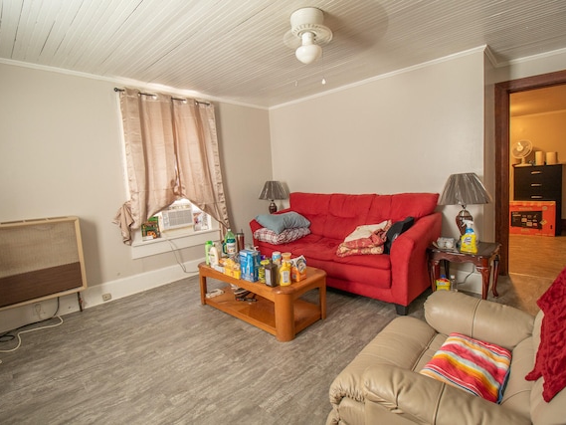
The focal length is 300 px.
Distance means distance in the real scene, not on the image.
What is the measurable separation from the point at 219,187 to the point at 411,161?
7.85 feet

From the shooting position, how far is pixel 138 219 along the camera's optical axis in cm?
332

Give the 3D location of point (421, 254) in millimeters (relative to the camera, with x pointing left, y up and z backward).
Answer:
(-1231, -372, -2675)

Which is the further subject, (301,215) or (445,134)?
(301,215)

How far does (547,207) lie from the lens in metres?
5.37

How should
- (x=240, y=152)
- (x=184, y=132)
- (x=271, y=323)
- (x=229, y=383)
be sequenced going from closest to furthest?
(x=229, y=383) → (x=271, y=323) → (x=184, y=132) → (x=240, y=152)

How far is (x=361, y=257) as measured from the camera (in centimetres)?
275

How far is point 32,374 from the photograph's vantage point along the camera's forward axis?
2.03m

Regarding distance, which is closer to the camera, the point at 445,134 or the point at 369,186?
the point at 445,134

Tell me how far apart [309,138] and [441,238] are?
7.43 feet

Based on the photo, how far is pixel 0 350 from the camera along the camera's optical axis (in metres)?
2.33

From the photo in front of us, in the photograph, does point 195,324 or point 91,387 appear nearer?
point 91,387

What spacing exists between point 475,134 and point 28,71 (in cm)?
420

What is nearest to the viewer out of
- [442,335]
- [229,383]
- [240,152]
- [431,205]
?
[442,335]

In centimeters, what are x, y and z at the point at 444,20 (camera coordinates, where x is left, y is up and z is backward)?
(-122, 145, -227)

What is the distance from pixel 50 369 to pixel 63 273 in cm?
94

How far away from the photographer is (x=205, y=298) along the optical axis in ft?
9.85

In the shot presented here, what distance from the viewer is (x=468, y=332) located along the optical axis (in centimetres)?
146

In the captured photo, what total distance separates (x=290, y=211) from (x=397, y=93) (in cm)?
190

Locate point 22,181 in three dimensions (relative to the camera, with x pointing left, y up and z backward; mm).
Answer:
(2354, 278, -2712)

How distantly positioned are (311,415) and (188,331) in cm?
132

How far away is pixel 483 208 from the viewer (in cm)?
303

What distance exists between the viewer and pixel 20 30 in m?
2.16
